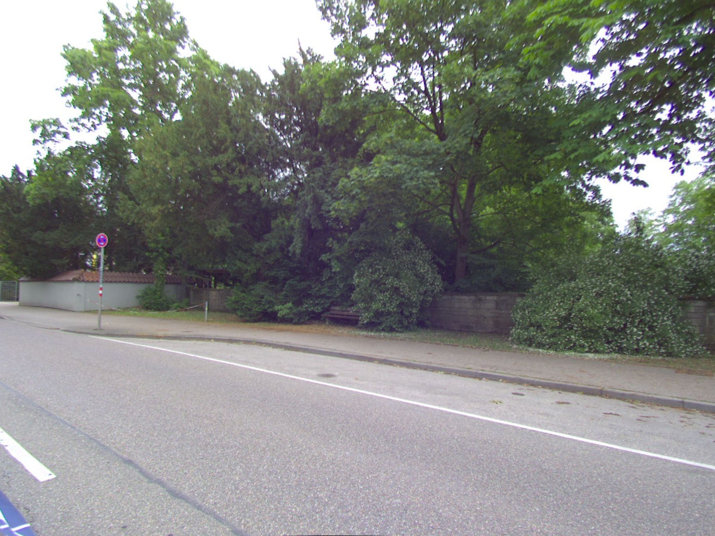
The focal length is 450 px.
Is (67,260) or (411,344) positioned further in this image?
(67,260)

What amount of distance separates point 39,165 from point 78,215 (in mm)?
3246

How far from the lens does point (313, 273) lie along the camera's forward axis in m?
17.0

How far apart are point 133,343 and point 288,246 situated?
7110 millimetres

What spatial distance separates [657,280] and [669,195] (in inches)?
1953

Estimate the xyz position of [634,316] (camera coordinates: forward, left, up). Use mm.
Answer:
(10454, -6303, -1077)

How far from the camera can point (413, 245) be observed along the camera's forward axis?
16766mm

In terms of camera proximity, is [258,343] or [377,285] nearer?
[258,343]

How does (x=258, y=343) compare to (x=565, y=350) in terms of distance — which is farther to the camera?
(x=258, y=343)

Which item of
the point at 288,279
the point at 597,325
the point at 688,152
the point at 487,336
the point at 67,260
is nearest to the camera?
the point at 597,325

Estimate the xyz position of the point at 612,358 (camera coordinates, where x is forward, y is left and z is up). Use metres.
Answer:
(9.76, -5.42, -1.89)

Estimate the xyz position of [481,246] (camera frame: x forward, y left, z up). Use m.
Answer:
(17.66, -4.84, 0.81)

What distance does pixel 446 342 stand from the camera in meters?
12.1

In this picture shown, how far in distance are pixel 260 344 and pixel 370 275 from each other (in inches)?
160

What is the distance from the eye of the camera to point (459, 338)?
12.9 metres

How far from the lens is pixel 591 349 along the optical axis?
33.9ft

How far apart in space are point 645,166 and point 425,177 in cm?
484

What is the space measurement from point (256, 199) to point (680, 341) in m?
13.3

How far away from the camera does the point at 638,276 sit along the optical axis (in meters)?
10.5

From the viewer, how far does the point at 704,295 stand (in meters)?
11.4

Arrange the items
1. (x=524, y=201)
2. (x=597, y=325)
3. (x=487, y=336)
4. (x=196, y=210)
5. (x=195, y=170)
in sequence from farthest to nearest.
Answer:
(x=524, y=201), (x=196, y=210), (x=195, y=170), (x=487, y=336), (x=597, y=325)

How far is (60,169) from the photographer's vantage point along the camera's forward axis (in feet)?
64.3

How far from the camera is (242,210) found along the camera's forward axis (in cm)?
1677
